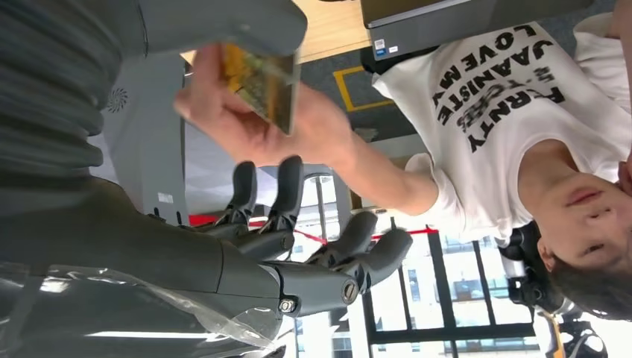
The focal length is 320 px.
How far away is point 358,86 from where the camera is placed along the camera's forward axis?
7.474 feet

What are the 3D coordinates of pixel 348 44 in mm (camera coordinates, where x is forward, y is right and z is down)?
(571, 59, -247)

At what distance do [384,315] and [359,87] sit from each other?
10.270 ft

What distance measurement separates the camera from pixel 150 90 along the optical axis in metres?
1.13

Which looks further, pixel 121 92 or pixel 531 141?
pixel 121 92

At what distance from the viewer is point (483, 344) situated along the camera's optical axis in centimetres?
375.9

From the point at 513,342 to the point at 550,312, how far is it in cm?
285.6

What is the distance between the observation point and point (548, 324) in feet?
4.68

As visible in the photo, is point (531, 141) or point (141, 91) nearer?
point (531, 141)

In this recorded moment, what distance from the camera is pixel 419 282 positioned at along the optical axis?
415.5cm

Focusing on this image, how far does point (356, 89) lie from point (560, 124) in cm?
186.2

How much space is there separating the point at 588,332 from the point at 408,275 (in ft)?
9.22

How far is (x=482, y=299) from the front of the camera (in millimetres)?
3879

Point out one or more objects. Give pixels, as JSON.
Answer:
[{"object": "gold card", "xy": [261, 77]}]

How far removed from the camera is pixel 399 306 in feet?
13.69

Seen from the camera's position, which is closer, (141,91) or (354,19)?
(354,19)

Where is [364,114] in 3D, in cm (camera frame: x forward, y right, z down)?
(267.7, 41.3, -57.0)

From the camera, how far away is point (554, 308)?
1.41 meters
